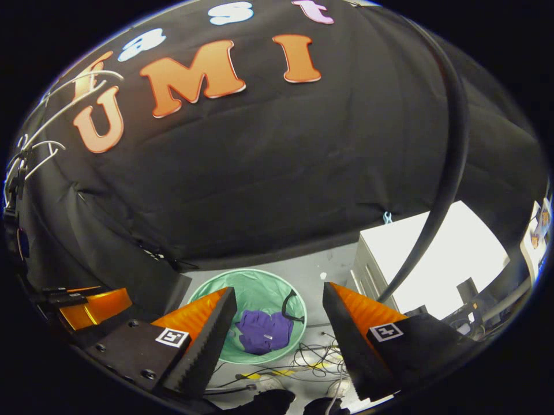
Quick one: the spot at (271, 200) nearer the lens than the garment seen at (263, 338)?
=> no
Based on this photo, what's the distance between the spot at (282, 237) and the spot at (191, 212), in millimeters? A rough figure will do. Just the number.
=> 557
Work out how far the spot at (282, 237) is from the camera's viewpoint. Measure in millimeters. A rough figure will do. Just the number.
=> 1119
Camera distance of the spot at (313, 250), in millimeters? A rough figure will do. Just the number.
=> 1212
